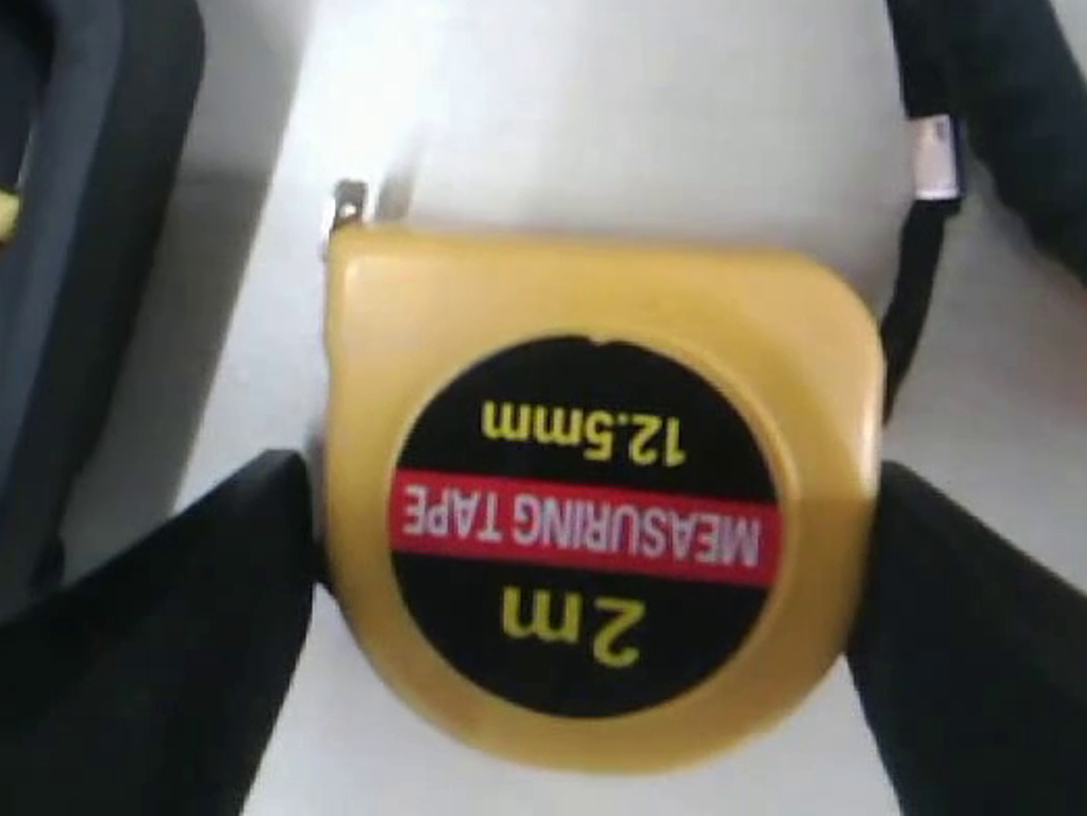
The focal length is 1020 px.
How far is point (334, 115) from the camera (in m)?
0.125
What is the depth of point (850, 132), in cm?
12.0
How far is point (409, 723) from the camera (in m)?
0.133
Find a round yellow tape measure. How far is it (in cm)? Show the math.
Location: (602, 450)
Edge pixels: (327, 485), (869, 523)
Apparent span = √((869 - 327)² + (523 - 485)²) = 543 px
Actual span ≈ 5.6 cm
Depth = focal length · actual span / apparent span = 1020 · 5.6 / 543 = 10.5 cm
